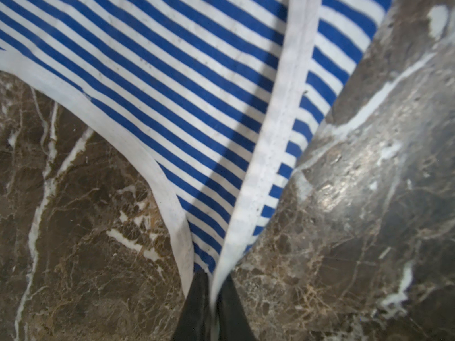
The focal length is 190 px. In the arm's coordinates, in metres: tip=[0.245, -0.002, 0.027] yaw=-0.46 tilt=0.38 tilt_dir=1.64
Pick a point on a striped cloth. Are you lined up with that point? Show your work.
Striped cloth: pixel (183, 77)
Spot straight below the gripper: (212, 278)
Error right in the image ≈ -0.019 m
Error up in the image ≈ 0.094 m
Image right, in the arm's axes = (cos(yaw), sin(yaw)) = (cos(-0.46), sin(-0.46)) = (0.896, -0.444)
Image up, in the arm's axes = (-sin(yaw), cos(yaw)) = (0.444, 0.896)
Move = error right * image right + error up * image up = -0.019 * (0.896, -0.444) + 0.094 * (0.444, 0.896) = (0.025, 0.093) m
Target = tip + move = (0.245, -0.002) + (0.025, 0.093) = (0.270, 0.091) m
Length of the move = sqrt(0.025^2 + 0.093^2) = 0.096 m
Lined up (within 0.02 m)? 0.096 >= 0.02, so no
